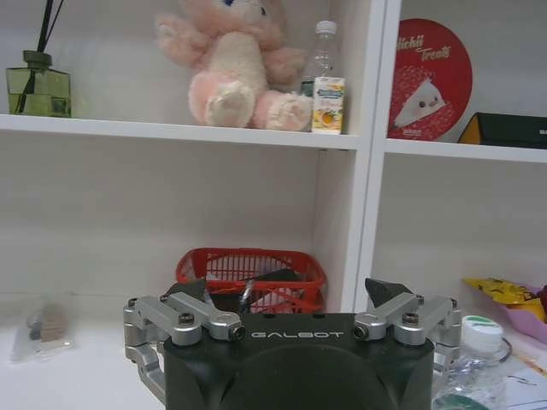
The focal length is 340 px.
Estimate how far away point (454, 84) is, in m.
0.596
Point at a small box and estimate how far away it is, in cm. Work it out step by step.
Pixel: (329, 90)
Edges: (314, 104), (343, 106)
Span in pixels = √((343 − 314)² + (106 − 104)²) = 29 px
True span ≈ 4.1 cm
Distance = focal length × true span / span in pixels = 340 × 4.1 / 29 = 48.1 cm
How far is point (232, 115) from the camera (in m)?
0.435
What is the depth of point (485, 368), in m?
0.290
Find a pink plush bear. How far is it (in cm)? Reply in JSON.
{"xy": [231, 40], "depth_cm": 51.4}
